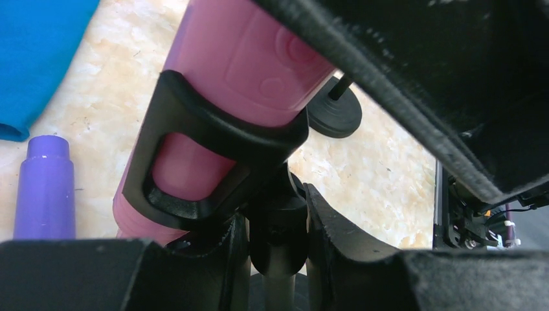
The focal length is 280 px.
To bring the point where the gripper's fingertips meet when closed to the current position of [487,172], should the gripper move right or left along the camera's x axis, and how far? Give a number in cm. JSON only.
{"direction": "right", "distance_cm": 4.3}

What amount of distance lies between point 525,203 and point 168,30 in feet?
1.64

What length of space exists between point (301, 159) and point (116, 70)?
0.738 feet

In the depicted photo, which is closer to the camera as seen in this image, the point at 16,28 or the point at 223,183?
the point at 223,183

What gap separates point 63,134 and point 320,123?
0.27 meters

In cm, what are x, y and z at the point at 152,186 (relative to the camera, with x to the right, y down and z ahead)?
(-3.6, 0.9, 7.9)

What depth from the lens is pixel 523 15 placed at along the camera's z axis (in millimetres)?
41

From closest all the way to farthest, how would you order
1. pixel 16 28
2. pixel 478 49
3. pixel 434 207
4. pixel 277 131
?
1. pixel 478 49
2. pixel 277 131
3. pixel 16 28
4. pixel 434 207

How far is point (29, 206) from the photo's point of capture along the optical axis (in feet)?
0.60

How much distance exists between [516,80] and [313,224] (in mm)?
68

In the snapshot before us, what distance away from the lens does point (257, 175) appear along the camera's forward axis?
0.233 feet

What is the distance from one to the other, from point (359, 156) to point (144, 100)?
27.7 cm

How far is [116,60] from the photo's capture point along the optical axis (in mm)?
300

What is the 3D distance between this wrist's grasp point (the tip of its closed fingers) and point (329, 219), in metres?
0.05

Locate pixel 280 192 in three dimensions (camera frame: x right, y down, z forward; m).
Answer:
(0.001, 0.014, 0.105)

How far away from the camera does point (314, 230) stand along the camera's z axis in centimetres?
9.3

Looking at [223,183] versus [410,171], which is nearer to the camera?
[223,183]

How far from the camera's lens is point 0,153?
0.699 feet

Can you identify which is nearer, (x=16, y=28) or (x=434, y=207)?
(x=16, y=28)

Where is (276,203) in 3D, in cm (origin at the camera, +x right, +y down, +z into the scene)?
(-0.1, 1.7, 10.2)

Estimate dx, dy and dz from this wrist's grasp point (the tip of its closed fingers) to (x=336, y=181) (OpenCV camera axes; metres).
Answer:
(0.071, 0.012, 0.197)

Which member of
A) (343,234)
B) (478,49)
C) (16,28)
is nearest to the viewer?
(478,49)

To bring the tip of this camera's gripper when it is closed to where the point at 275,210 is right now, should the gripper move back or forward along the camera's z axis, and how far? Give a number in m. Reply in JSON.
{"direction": "back", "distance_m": 0.051}

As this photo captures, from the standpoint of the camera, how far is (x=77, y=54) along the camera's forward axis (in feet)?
0.93

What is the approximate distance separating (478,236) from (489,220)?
0.06 metres

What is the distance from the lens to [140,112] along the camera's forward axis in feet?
0.92

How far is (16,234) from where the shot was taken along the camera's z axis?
175 millimetres
